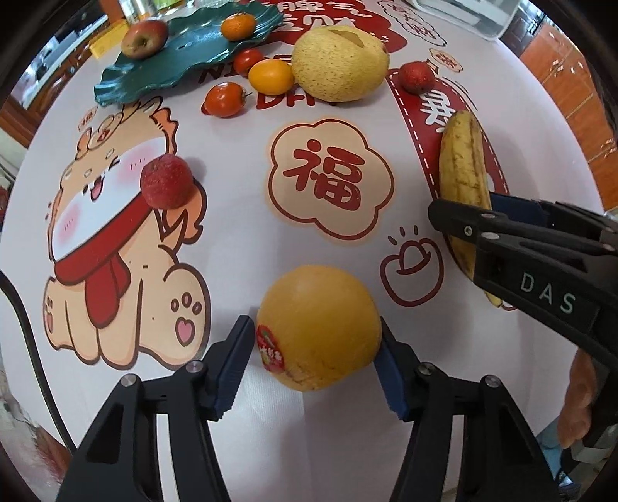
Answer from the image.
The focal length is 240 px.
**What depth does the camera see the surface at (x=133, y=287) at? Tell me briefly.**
Estimated at 12.6 cm.

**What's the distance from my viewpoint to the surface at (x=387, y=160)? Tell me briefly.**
14.5 cm from the camera.

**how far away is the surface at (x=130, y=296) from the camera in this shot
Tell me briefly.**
Looks like 12.5 cm.

